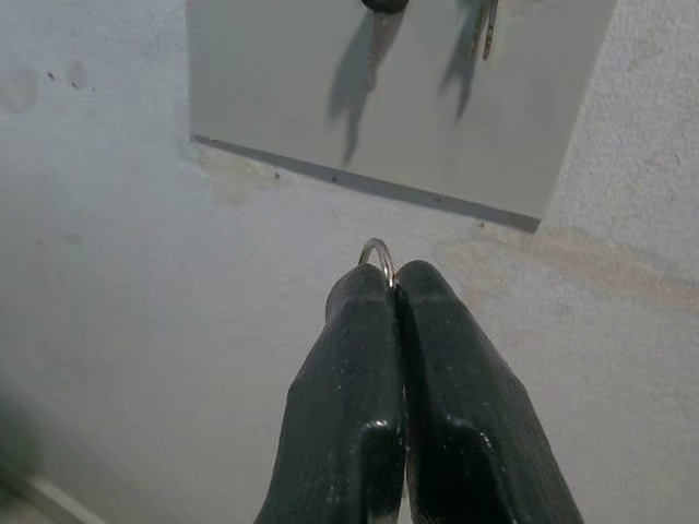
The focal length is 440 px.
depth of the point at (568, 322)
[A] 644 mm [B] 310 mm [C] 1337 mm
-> B
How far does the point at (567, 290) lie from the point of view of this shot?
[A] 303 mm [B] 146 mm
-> A
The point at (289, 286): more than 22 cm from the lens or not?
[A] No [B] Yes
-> B
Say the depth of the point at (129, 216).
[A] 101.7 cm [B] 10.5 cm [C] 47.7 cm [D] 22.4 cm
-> C
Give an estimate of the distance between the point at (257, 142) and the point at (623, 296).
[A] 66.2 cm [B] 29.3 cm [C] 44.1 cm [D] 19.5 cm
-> B
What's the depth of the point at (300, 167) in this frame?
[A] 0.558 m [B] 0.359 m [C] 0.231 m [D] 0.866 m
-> B
